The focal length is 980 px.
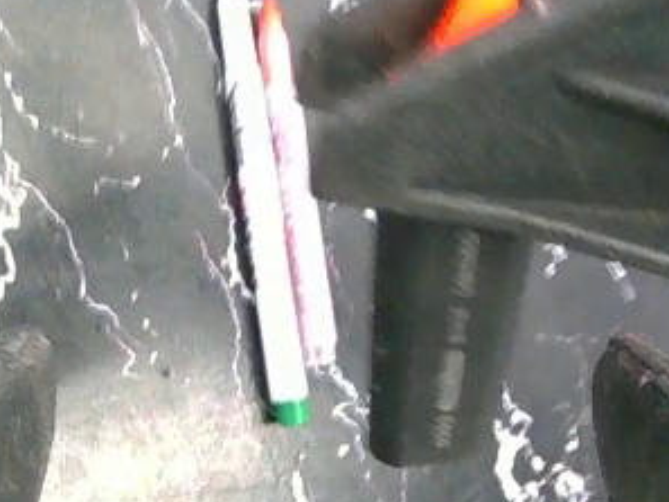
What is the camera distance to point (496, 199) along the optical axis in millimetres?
138

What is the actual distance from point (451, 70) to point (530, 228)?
0.090 ft

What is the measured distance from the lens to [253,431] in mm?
270

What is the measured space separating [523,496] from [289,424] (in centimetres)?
9.8

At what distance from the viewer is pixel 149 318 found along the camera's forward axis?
0.841ft

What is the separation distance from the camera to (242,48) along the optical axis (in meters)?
0.27

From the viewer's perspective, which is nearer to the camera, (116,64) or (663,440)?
(663,440)

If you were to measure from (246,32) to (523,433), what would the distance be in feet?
0.53

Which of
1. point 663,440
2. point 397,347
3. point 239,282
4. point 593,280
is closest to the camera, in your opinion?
point 663,440

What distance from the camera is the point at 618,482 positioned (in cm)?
13.6

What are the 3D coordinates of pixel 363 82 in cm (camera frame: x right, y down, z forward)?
(0.4, -2.5, 14.7)

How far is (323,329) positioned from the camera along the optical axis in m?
0.28

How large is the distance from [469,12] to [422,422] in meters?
0.07

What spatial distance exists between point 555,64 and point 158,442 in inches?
6.51

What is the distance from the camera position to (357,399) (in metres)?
0.29

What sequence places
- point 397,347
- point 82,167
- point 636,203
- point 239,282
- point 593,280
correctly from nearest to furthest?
point 636,203
point 397,347
point 82,167
point 239,282
point 593,280

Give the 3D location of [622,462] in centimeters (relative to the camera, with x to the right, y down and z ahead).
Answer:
(4.0, 2.9, 13.4)

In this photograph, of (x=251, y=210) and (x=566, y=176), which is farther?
(x=251, y=210)

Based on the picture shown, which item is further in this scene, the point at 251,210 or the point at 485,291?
the point at 251,210

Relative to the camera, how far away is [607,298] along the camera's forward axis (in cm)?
35.9

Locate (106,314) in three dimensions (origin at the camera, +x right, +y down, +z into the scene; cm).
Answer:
(-5.8, 1.6, 24.9)

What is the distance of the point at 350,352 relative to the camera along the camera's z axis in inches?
11.46
